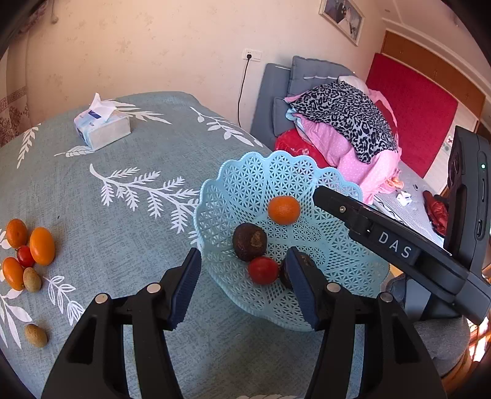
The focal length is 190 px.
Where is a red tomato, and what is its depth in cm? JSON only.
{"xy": [263, 270], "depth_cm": 16.0}
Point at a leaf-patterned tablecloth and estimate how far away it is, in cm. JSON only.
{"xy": [122, 214], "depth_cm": 19.3}
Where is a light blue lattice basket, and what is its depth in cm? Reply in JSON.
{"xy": [307, 172], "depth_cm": 25.2}
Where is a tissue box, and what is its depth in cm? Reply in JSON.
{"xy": [101, 124], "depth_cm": 24.1}
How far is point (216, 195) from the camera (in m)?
0.197
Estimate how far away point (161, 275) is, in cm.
16.0
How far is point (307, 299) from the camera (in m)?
0.074
